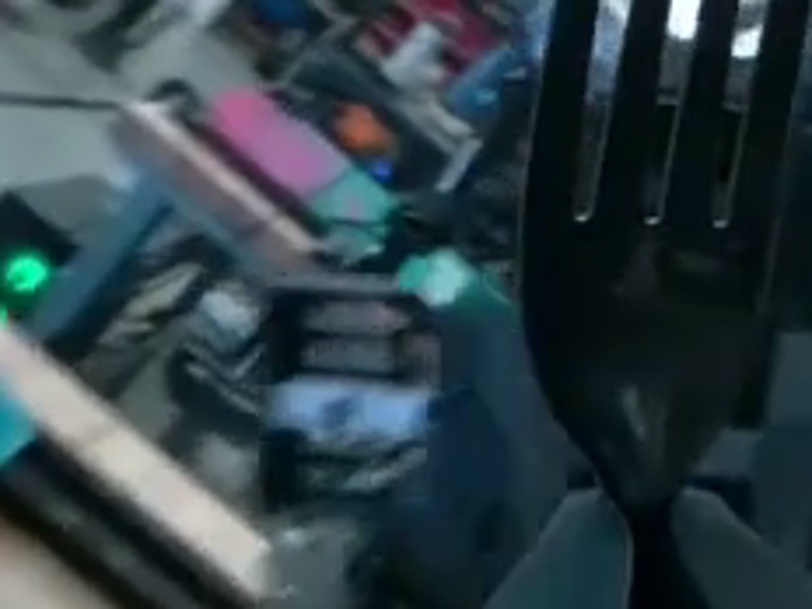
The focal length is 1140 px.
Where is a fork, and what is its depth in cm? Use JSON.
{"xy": [652, 197], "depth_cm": 10.3}
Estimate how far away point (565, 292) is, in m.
0.101
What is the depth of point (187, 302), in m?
2.868
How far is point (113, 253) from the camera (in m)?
1.760
